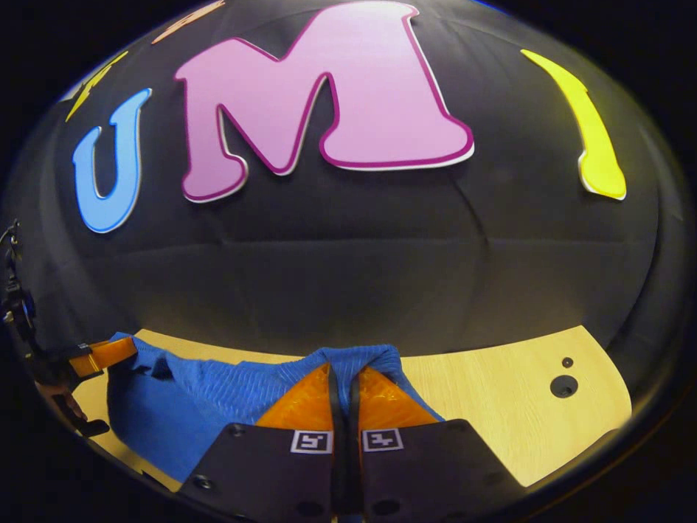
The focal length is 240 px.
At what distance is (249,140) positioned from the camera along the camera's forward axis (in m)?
0.212

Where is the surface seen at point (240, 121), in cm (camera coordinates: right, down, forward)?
(-12.0, -18.1, 20.1)

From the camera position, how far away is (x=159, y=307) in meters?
0.384

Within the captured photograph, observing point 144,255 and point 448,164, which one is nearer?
point 448,164

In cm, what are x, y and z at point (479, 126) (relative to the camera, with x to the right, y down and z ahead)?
(13.4, -15.6, 17.5)

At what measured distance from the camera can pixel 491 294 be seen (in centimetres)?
27.2

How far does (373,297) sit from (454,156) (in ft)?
0.687

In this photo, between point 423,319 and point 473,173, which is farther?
point 423,319

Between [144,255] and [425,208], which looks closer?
[425,208]

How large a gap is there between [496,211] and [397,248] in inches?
4.87

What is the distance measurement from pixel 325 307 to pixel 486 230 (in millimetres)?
232

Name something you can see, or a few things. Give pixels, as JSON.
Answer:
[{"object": "counter", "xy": [518, 409]}, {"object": "garment", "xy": [200, 409]}]

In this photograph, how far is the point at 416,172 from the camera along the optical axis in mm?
212

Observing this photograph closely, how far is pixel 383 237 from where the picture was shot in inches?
9.93

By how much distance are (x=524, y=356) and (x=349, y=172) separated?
401mm

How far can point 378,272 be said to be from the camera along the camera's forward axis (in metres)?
0.275

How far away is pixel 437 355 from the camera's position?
0.336m

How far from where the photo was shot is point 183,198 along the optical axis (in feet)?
0.836
